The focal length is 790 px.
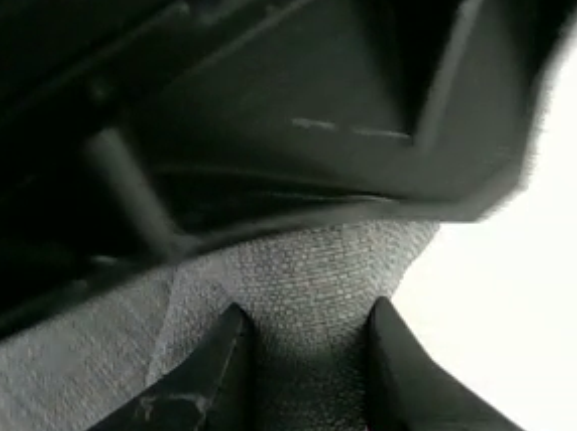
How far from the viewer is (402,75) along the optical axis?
8.9 centimetres

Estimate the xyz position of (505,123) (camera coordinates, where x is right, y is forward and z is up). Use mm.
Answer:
(30, 109, 13)

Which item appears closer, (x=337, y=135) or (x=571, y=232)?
(x=337, y=135)

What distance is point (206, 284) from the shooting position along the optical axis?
15.1cm

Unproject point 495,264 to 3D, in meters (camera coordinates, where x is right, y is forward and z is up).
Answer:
(0.042, 0.160, -0.010)

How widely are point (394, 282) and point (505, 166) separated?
0.136 ft

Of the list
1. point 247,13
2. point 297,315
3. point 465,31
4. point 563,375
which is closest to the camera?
point 247,13

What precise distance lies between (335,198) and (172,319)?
7.8 cm

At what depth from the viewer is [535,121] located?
11.3cm

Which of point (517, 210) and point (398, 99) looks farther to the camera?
point (517, 210)

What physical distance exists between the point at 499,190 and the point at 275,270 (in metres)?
0.042

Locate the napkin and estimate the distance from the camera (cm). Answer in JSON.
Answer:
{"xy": [307, 286], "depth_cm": 13.8}

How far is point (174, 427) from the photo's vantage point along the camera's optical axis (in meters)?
0.090

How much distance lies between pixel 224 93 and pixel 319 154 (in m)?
0.017

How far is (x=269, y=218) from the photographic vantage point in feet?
0.259

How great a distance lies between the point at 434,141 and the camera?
0.326ft

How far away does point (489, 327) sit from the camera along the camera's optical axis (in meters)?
0.160

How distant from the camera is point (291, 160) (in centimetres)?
8.4
